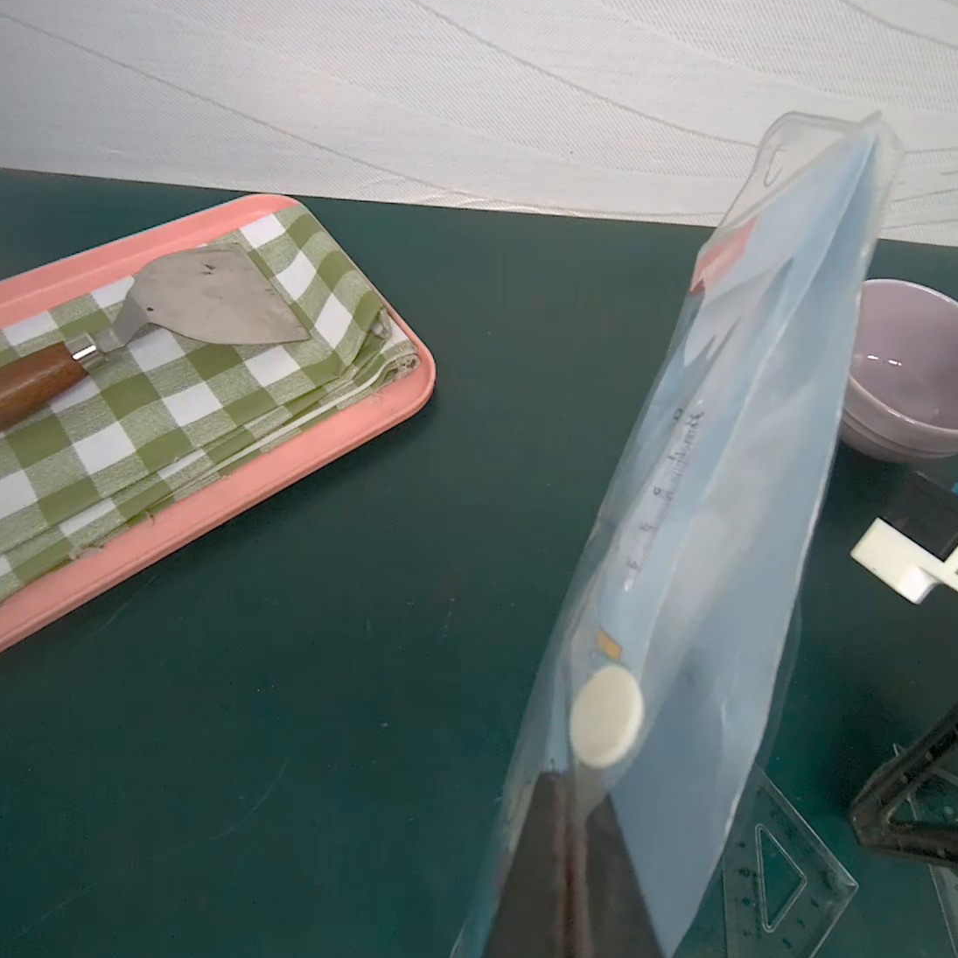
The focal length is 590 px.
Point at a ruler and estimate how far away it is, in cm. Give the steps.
Location: (792, 889)
Edge pixels: (724, 897), (856, 890)
Apparent size = √((856 - 724)² + (897 - 890)²) = 132 px
True size ≈ 5.8 cm
Depth = focal length × true size / apparent size = 590 × 5.8 / 132 = 25.9 cm
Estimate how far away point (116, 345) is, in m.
0.330
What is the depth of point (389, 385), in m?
0.355
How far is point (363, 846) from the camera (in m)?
0.242
